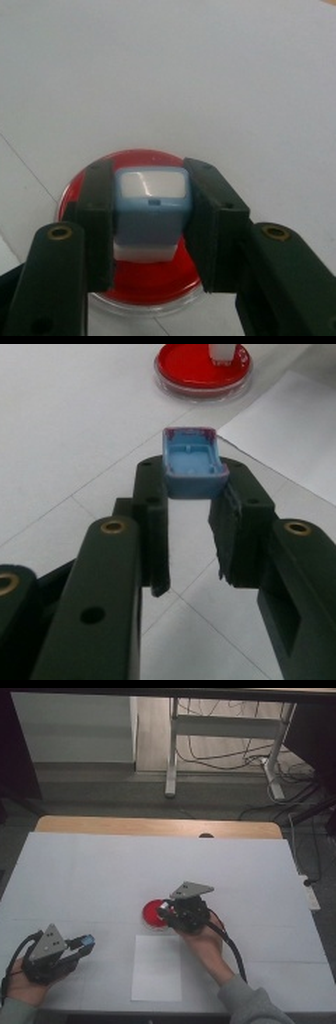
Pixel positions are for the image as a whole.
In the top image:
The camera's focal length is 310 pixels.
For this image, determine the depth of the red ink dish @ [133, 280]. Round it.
~12 cm

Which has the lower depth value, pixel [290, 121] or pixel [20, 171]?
pixel [20, 171]

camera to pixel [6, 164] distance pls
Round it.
~16 cm

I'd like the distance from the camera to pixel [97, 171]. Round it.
~9 cm

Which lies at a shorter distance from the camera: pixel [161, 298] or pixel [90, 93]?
pixel [161, 298]

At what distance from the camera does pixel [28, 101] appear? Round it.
~19 cm

